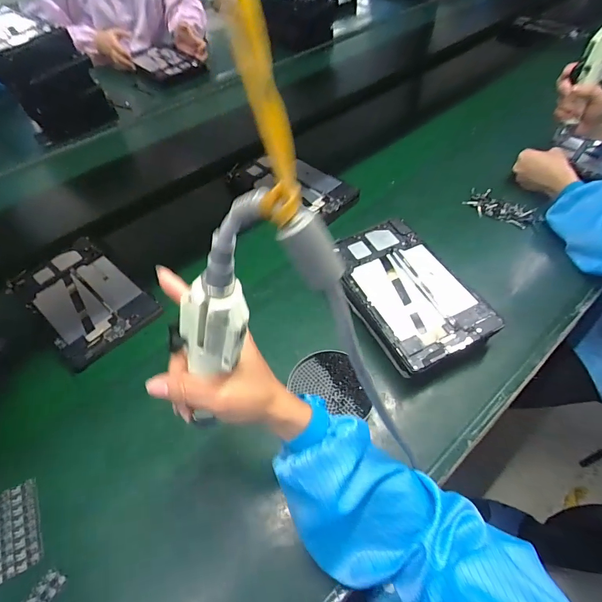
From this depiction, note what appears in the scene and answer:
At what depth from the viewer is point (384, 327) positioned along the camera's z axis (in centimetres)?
48.6

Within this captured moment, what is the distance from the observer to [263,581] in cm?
38.2

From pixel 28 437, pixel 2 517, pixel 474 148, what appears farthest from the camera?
pixel 474 148

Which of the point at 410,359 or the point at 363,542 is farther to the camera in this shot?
the point at 410,359

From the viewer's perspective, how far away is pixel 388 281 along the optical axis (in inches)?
21.06

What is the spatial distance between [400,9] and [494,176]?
3.518 feet

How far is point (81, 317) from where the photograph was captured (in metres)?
0.574

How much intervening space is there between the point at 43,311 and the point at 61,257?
0.381 feet

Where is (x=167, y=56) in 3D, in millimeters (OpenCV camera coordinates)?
(-392, -719, 1081)

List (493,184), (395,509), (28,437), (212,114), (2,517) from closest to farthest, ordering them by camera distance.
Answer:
1. (395,509)
2. (2,517)
3. (28,437)
4. (493,184)
5. (212,114)

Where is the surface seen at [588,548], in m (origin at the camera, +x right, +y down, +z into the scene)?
(0.582, 0.501, 0.743)

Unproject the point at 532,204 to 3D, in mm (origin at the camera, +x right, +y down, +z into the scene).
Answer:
(410, -171, 651)

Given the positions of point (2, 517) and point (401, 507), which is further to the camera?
point (2, 517)

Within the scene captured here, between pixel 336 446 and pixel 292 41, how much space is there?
1.185 m

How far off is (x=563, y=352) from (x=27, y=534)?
89.2 cm

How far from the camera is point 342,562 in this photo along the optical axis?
34.0 cm

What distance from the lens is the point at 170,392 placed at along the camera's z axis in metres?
0.275

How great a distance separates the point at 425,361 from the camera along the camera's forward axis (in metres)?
0.453

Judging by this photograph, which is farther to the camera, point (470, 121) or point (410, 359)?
point (470, 121)

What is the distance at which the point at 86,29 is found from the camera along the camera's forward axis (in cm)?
105.8

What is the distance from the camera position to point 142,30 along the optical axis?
46.72 inches

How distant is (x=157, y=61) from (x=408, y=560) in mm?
1300

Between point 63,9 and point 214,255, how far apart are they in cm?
134.3
